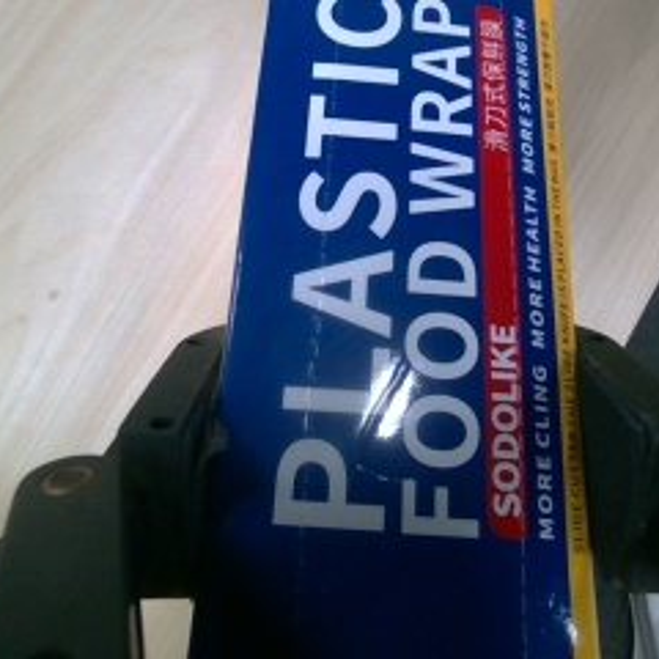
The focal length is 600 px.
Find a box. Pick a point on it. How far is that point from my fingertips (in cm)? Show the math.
Where the fingertips would meet: pixel (383, 369), depth ≈ 11.4 cm
Box: pixel (399, 547), depth ≈ 8.0 cm
Ahead = object depth − fingertip depth = 8.0 − 11.4 = -3.4 cm
Right of the fingertips ≈ -0.1 cm
Down from the fingertips ≈ 2.2 cm
Total distance = √(ahead² + right² + down²) = √((-3.4)² + (-0.1)² + 2.2²) = 4.1 cm
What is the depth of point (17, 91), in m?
0.234
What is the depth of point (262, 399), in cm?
8.6
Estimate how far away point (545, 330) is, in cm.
9.0
